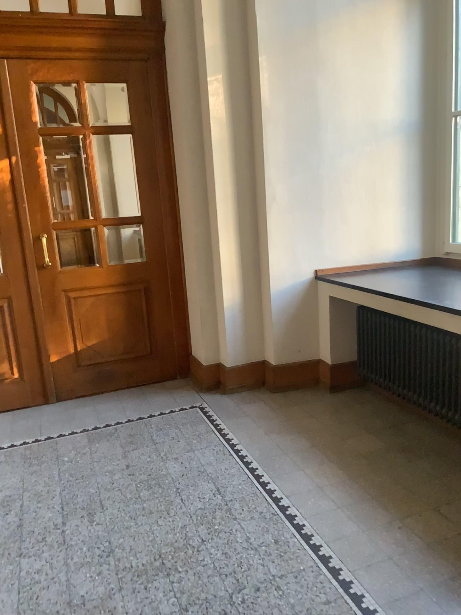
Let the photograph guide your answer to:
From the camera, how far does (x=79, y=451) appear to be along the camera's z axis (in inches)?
129

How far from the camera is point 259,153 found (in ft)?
12.4

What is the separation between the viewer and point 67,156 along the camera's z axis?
3912 millimetres

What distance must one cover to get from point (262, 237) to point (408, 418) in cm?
164

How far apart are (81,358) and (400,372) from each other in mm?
2502

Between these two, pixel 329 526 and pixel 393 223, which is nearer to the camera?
pixel 329 526

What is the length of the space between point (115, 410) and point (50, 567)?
1.69m

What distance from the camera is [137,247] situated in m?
4.25

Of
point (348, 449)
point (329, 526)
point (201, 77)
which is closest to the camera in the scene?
point (329, 526)

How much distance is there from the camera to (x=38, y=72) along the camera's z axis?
3.73m

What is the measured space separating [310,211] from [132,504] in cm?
241

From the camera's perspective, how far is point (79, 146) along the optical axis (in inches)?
154

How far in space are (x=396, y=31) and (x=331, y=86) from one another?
0.63 metres

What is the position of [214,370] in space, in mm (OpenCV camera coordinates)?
(-128, 564, 4176)

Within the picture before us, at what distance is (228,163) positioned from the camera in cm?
386

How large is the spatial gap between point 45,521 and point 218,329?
1.95m

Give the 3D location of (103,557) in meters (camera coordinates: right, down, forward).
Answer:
(-0.56, 1.15, 2.29)

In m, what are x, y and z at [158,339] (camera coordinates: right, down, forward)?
(-0.62, 0.33, 4.45)

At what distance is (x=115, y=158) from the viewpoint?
4.05 m

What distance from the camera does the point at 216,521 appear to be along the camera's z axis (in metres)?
2.49

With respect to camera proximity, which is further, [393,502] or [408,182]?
[408,182]

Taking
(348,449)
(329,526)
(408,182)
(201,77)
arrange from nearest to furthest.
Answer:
1. (329,526)
2. (348,449)
3. (201,77)
4. (408,182)
